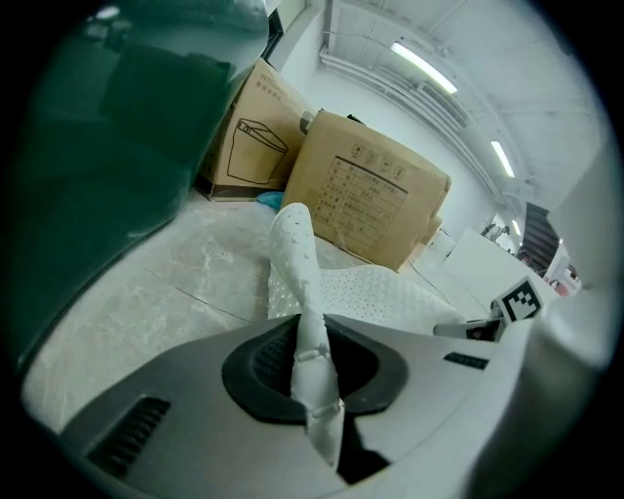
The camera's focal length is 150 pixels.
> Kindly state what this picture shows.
The picture shows a gripper's view of cardboard boxes beside a dark green surface in a bright indoor space.
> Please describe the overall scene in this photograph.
A wide-angle view shows a gripper with a pale, textured finger above a light-coloured surface. Two brown cardboard boxes stand ahead, and a glossy dark green surface fills the left side. Behind them is a white-walled room with bright linear ceiling lights.
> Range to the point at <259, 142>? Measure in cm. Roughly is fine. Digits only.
51
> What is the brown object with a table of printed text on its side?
A cardboard box.
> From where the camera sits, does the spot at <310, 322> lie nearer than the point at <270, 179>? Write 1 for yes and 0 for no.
1
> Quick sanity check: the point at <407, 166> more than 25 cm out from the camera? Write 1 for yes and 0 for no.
1
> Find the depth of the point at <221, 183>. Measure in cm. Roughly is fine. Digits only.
49
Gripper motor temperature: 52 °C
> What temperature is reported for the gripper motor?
The gripper motor temperature is reported as 52 °C.
